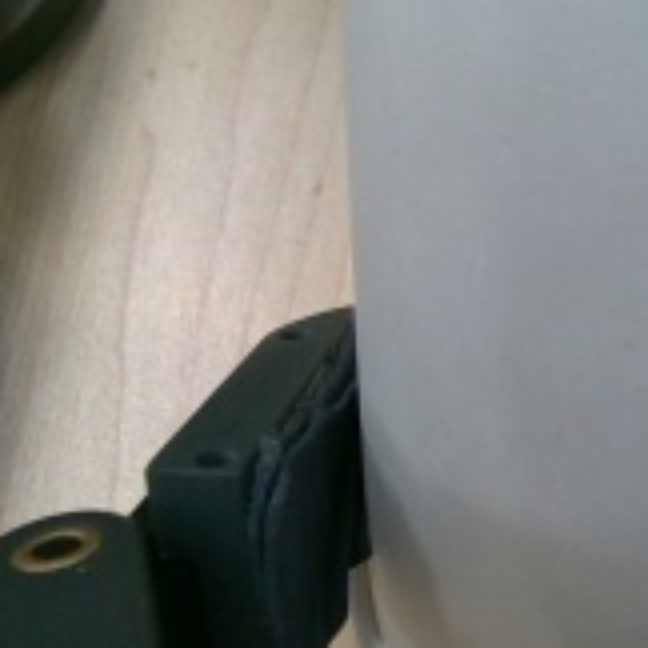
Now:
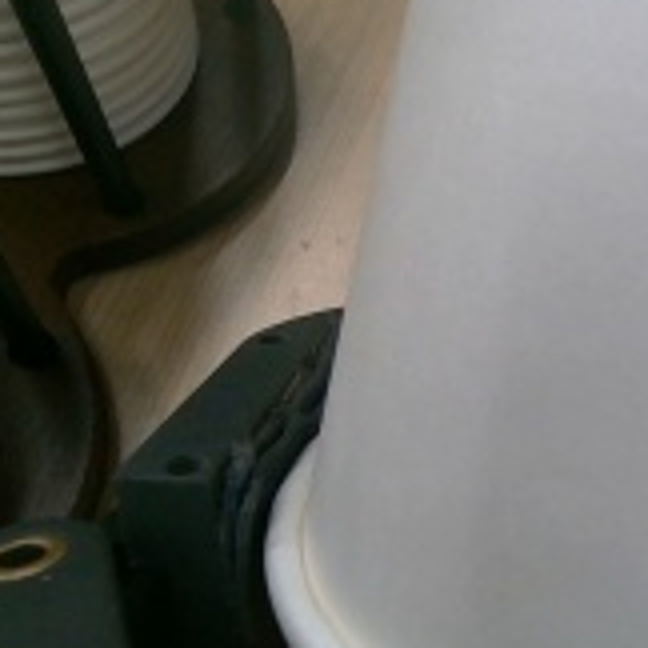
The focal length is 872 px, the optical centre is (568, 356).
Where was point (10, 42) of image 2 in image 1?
out of view
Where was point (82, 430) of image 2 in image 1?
out of view
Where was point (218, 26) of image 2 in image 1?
out of view
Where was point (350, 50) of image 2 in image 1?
out of view
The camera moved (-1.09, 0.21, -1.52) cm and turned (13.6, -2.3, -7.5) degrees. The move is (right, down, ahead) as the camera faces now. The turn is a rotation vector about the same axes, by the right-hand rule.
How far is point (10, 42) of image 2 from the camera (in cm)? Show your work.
In image 1: out of view, so can't triangulate
Depth by eye ≈ 15.6 cm
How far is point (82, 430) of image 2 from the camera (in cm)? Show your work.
In image 1: out of view, so can't triangulate
Depth by eye ≈ 16.3 cm
